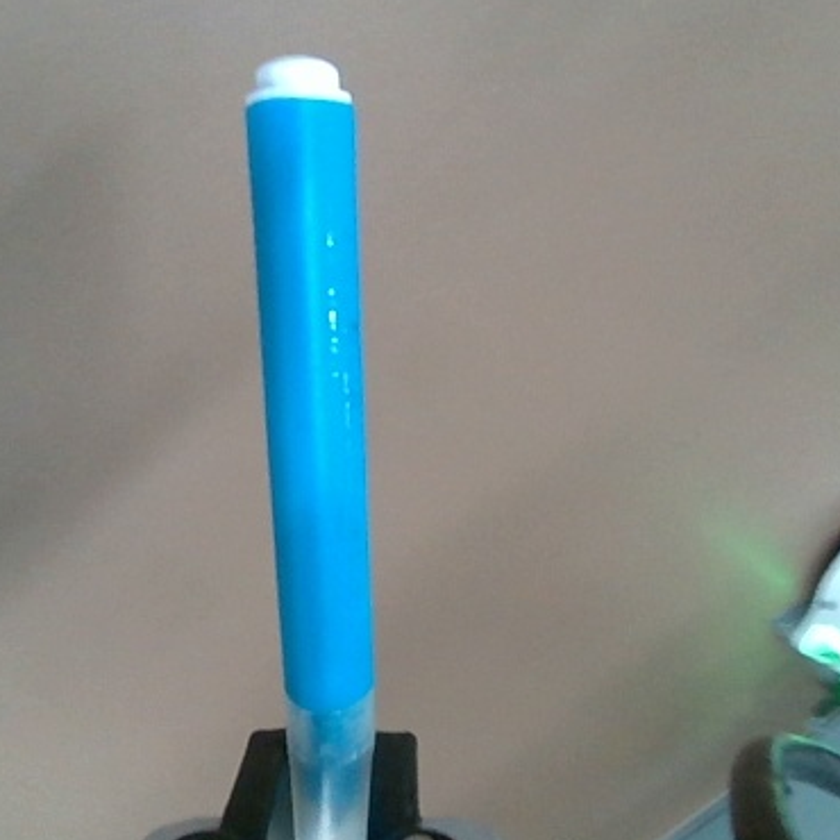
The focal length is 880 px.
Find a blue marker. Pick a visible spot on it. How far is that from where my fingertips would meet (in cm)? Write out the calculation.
Where the fingertips would meet: at (331, 777), depth: about 16.4 cm
Blue marker: at (300, 112), depth: about 11.5 cm
Forward = object depth - fingertip depth = 11.5 - 16.4 = -4.9 cm
Right of the fingertips: about -0.1 cm
Down from the fingertips: about -10.5 cm
Straight-line distance = sqrt(forward^2 + right^2 + down^2) = sqrt((-4.9)^2 + (-0.1)^2 + (-10.5)^2) = 11.6 cm
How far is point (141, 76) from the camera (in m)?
0.288
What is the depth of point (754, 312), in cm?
44.2
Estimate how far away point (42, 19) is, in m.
0.270
